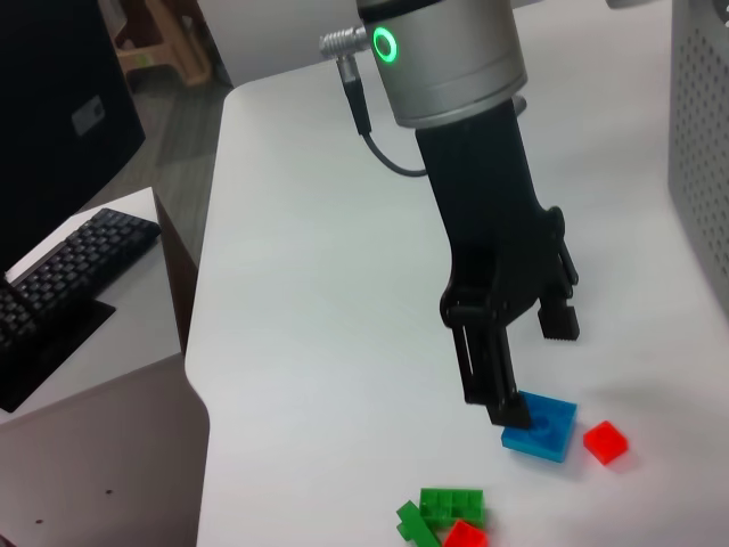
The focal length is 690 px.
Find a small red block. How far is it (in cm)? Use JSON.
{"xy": [604, 439], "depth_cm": 35.1}
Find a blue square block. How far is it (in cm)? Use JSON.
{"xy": [545, 439], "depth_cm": 35.7}
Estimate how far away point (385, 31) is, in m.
0.26
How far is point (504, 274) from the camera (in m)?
0.29
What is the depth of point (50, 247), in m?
0.97
